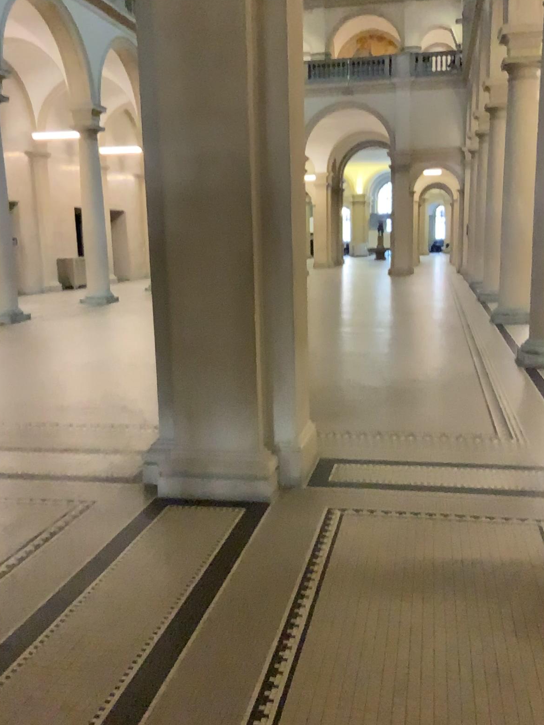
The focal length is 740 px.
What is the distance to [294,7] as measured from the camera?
14.5ft

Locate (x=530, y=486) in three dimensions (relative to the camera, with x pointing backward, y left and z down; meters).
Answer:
(-4.34, -1.52, 0.73)

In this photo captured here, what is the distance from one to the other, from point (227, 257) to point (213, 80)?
0.97 meters

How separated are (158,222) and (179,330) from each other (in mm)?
630

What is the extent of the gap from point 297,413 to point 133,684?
2.33 m

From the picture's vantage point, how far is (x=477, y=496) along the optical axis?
4240 mm

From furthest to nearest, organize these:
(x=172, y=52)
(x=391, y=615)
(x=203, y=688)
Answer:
(x=172, y=52) → (x=391, y=615) → (x=203, y=688)

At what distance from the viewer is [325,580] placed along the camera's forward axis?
3.30 m

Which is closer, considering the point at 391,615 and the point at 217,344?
the point at 391,615

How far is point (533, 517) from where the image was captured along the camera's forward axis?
12.9ft

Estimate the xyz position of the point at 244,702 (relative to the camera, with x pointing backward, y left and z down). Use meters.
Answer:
(-2.45, 0.09, 1.12)

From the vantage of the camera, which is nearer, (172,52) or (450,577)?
(450,577)

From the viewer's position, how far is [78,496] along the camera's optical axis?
4.42 meters

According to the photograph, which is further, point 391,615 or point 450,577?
point 450,577

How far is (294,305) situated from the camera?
4614mm

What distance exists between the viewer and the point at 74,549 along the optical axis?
3.70m

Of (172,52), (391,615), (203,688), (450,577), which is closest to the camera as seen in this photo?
(203,688)

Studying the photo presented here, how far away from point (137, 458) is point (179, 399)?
2.36ft

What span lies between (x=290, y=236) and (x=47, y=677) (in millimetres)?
2819

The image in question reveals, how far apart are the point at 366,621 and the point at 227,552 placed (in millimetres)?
928

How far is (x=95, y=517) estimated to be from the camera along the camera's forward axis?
4118 millimetres

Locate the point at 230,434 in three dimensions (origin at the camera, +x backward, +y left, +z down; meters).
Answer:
(-4.40, 0.24, 0.43)

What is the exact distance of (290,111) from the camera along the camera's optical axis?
4.48 m
